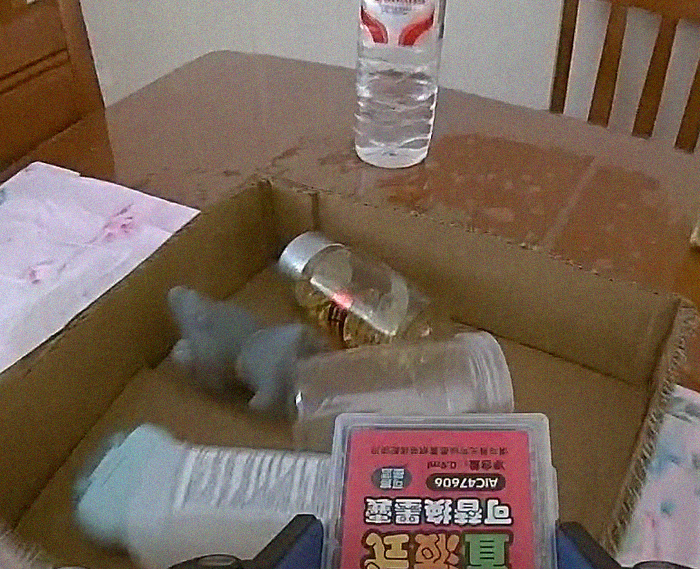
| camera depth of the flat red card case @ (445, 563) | 128 millimetres. |
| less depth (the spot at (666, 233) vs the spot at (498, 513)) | The spot at (498, 513). |
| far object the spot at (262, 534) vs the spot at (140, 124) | The spot at (140, 124). |
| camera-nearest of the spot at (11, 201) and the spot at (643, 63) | The spot at (11, 201). |
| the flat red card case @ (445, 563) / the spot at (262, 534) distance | 94 millimetres. |
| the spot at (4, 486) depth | 272 millimetres. |
